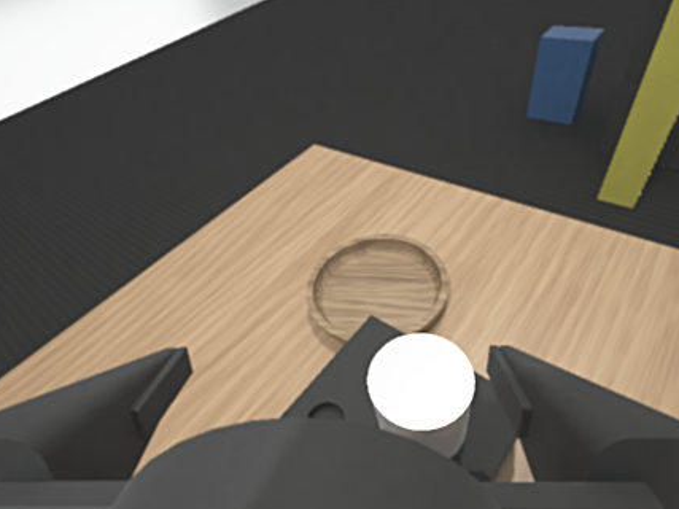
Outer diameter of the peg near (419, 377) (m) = 0.04
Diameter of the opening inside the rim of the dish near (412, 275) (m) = 0.09
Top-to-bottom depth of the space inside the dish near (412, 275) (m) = 0.01
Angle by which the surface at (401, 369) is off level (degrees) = 0
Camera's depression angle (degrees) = 43
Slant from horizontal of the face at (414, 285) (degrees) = 0
